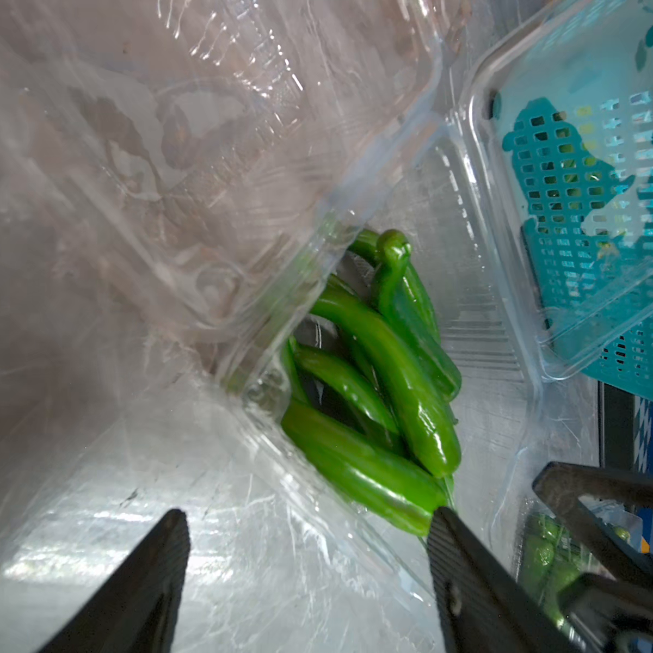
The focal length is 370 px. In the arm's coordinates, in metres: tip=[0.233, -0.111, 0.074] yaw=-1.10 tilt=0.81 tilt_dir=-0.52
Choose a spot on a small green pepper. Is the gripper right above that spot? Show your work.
Small green pepper: at (379, 479)
Going straight down, the gripper lands at: (208, 454)
Offset right in the image ≈ 0.043 m
Offset up in the image ≈ -0.006 m
Image right, in the arm's axes = (cos(yaw), sin(yaw)) = (cos(-1.10), sin(-1.10)) = (0.454, -0.891)
Image up, in the arm's axes = (-sin(yaw), cos(yaw)) = (0.891, 0.454)
Move = offset right * image right + offset up * image up = 0.043 * (0.454, -0.891) + (-0.006) * (0.891, 0.454) = (0.014, -0.041) m
Target = tip + move = (0.233, -0.111) + (0.014, -0.041) = (0.247, -0.152) m
Distance to move = sqrt(0.014^2 + (-0.041)^2) = 0.043 m
Lined up (within 0.02 m)? 0.043 >= 0.02, so no
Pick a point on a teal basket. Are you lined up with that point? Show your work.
Teal basket: at (611, 143)
Going straight down, the gripper lands at: (208, 454)
Offset right in the image ≈ 0.229 m
Offset up in the image ≈ 0.144 m
Image right, in the arm's axes = (cos(yaw), sin(yaw)) = (cos(-1.10), sin(-1.10)) = (0.454, -0.891)
Image up, in the arm's axes = (-sin(yaw), cos(yaw)) = (0.891, 0.454)
Move = offset right * image right + offset up * image up = 0.229 * (0.454, -0.891) + 0.144 * (0.891, 0.454) = (0.232, -0.139) m
Target = tip + move = (0.233, -0.111) + (0.232, -0.139) = (0.465, -0.250) m
Distance to move = sqrt(0.232^2 + (-0.139)^2) = 0.270 m
Lined up (within 0.02 m)? 0.270 >= 0.02, so no
